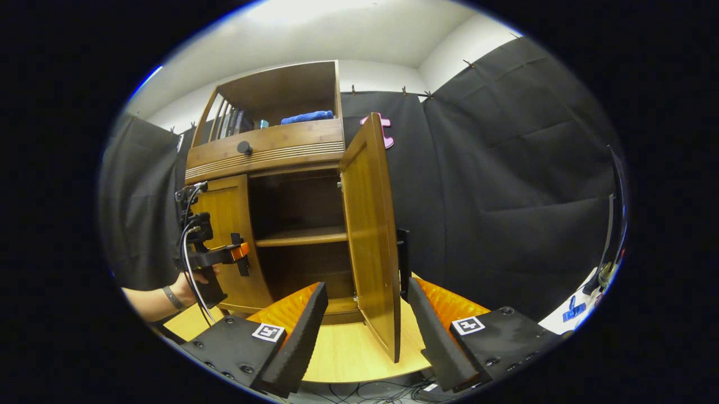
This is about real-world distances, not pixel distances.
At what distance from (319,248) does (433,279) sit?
78.1 centimetres

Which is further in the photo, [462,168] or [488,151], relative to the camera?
[462,168]

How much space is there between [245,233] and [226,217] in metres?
0.086

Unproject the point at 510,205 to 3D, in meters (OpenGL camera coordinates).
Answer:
(0.685, 0.005, -0.610)

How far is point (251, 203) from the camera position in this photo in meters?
0.454

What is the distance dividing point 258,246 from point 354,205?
337mm

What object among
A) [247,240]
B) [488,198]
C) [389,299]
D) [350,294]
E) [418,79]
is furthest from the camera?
[418,79]

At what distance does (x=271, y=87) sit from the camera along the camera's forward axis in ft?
1.934

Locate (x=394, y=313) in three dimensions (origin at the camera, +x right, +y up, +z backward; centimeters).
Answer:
(4.4, -15.7, -19.1)

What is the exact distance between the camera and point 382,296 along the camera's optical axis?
23.2cm

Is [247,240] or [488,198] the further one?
[488,198]

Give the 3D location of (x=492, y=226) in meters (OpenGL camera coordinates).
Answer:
(0.659, -0.112, -0.717)

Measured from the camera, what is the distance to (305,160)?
0.453m

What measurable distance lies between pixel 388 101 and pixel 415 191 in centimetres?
74.4

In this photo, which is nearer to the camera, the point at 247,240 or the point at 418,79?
the point at 247,240

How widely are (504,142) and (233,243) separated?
1.133 m

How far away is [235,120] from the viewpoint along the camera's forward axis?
0.589m

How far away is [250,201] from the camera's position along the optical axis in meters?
0.452

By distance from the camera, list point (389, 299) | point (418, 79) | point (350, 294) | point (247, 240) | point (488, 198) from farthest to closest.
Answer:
point (418, 79), point (488, 198), point (350, 294), point (247, 240), point (389, 299)

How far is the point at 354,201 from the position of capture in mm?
349

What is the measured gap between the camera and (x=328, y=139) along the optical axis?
466mm

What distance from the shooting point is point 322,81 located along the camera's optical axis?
2.035ft

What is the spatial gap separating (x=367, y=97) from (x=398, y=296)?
4.297ft
